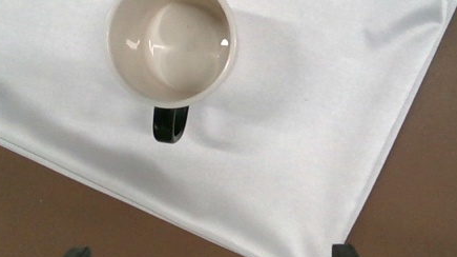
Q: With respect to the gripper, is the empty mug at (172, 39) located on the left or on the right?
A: Pretty sure it's left.
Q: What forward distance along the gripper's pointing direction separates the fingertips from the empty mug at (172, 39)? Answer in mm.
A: Estimated 215 mm.
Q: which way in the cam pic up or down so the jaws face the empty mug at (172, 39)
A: Looks like up.
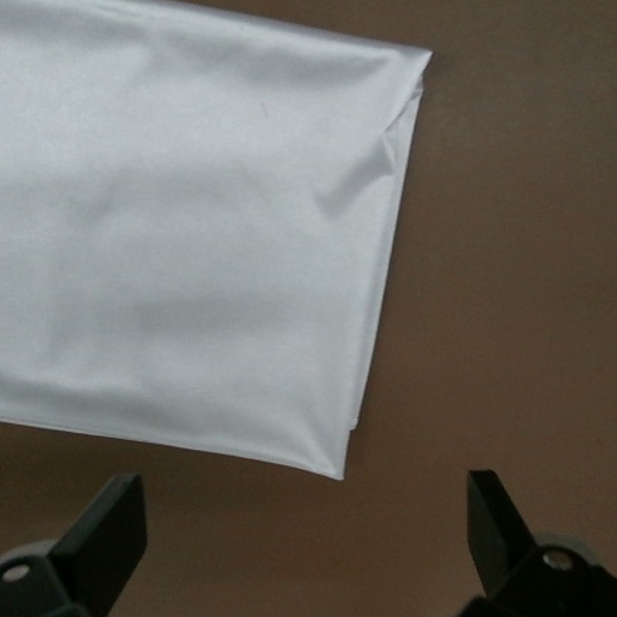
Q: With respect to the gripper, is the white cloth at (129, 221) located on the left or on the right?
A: Pretty sure it's left.
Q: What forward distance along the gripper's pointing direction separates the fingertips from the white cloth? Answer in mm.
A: Estimated 275 mm.
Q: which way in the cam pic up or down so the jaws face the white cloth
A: Looks like up.
